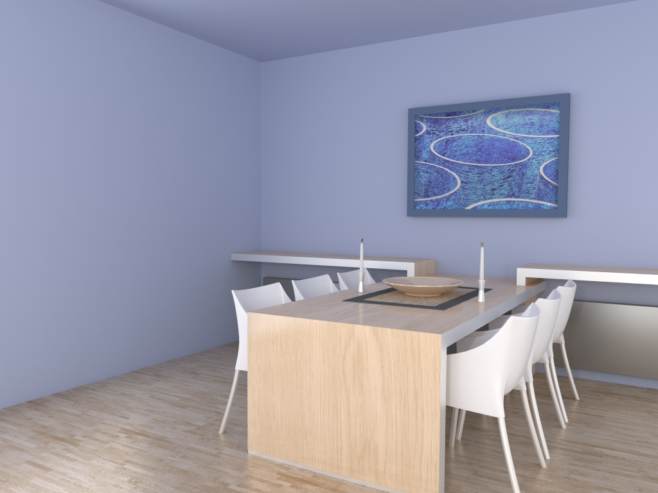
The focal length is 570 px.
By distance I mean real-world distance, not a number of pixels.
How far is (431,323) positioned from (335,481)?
2.74 feet

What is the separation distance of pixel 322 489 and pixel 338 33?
11.7ft

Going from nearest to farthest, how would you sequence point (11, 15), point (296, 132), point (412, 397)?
point (412, 397), point (11, 15), point (296, 132)

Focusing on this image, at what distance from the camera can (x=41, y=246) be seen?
3693mm

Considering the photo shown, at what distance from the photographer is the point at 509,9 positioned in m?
4.12

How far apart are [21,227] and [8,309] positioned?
1.69ft

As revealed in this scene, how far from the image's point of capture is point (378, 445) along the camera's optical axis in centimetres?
249

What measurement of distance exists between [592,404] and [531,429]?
45.9 inches

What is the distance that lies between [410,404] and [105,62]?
323 centimetres

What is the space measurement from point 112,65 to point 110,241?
1.27 meters

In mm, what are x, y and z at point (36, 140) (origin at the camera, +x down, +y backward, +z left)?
(-676, -3642, 1867)

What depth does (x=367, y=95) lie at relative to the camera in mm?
5022

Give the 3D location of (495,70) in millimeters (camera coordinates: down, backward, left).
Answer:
(-1378, -4450, -1297)

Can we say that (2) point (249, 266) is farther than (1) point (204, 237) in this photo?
Yes

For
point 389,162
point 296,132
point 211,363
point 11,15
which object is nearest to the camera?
point 11,15

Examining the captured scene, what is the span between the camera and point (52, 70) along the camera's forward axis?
3718mm

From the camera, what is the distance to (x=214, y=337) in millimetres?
5144

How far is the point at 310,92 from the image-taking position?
17.5 feet

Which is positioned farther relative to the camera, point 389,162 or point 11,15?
point 389,162

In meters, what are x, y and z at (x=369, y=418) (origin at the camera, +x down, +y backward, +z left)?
(0.76, -2.50, -0.18)

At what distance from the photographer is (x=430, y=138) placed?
4.67 metres

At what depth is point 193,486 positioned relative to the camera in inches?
98.9

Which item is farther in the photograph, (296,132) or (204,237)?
(296,132)
